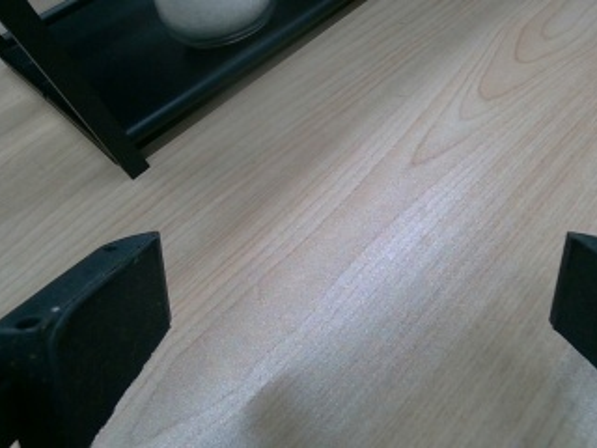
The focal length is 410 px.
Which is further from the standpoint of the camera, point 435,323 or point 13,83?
point 13,83

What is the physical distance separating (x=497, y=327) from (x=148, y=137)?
0.165 m

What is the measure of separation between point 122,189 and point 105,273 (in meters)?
0.123

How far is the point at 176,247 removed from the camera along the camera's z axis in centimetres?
15.6

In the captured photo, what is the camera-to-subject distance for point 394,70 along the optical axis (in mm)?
192

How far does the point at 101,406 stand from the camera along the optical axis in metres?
0.069

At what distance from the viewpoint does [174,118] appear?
0.197 metres

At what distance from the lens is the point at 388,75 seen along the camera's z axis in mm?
190

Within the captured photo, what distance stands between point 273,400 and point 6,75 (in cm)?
30.6

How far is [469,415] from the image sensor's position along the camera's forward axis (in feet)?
0.322

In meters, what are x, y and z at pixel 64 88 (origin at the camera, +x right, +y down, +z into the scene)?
(-0.087, -0.050, 0.153)

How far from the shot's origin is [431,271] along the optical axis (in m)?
0.124

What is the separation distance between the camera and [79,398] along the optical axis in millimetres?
63

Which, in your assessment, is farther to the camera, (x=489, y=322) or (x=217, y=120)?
(x=217, y=120)

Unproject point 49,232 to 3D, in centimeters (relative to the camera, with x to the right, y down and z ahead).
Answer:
(-10.7, 0.4, 17.8)

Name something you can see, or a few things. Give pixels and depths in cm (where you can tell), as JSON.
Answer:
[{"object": "black rack", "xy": [62, 92], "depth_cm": 15.4}, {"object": "sugar jar", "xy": [206, 15]}]

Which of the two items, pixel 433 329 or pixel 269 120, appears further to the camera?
pixel 269 120

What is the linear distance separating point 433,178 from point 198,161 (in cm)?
10.2
